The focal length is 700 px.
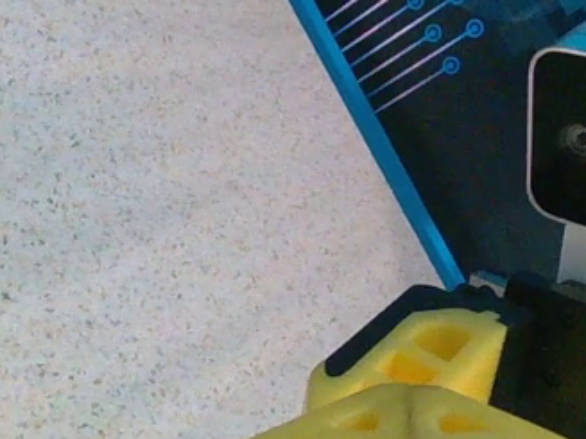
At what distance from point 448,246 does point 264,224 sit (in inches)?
11.21

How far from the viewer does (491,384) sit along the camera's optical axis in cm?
14.6

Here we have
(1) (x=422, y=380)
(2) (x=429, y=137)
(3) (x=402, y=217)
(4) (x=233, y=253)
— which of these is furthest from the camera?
(2) (x=429, y=137)

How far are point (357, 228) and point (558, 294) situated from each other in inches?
16.95

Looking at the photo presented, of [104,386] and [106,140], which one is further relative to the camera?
[106,140]

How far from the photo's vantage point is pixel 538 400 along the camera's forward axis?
0.162m

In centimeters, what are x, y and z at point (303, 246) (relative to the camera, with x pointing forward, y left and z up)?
(52.1, -0.9, -1.9)

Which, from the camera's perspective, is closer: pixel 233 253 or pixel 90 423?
pixel 90 423

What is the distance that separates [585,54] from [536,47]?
540mm

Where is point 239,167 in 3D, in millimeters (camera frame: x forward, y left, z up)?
(505, 37, 37)

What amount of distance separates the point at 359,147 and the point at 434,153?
0.098 m

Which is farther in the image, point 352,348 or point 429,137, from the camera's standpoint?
point 429,137

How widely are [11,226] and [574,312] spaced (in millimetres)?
285

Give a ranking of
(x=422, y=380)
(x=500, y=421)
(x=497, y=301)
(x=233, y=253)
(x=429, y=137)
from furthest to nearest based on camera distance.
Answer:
(x=429, y=137)
(x=233, y=253)
(x=497, y=301)
(x=422, y=380)
(x=500, y=421)

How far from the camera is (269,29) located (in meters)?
0.622

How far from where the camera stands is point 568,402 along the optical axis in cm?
15.7

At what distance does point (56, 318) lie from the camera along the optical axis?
355 mm

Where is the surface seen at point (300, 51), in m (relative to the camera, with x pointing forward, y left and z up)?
(0.648, -0.007, 0.157)

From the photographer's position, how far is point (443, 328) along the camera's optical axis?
5.83 inches

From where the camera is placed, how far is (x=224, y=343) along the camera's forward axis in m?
0.425

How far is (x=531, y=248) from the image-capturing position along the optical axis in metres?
0.669

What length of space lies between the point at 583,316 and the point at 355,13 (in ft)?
2.006

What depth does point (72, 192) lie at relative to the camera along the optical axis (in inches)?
15.46
